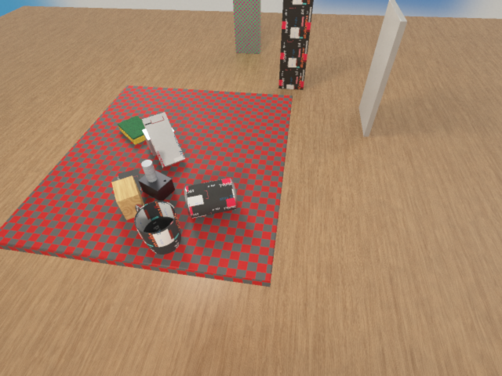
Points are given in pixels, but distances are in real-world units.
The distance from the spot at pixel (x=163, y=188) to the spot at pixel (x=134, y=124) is 0.313 metres.
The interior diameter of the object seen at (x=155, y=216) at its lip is 0.077 metres.
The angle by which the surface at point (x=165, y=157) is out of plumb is 47°.
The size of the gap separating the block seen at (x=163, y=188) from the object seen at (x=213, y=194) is 0.056 metres.
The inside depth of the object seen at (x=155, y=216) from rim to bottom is 0.081 metres.
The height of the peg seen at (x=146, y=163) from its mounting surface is 0.050 metres.
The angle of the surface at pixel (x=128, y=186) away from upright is 90°.
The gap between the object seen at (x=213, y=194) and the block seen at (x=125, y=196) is 0.099 metres.
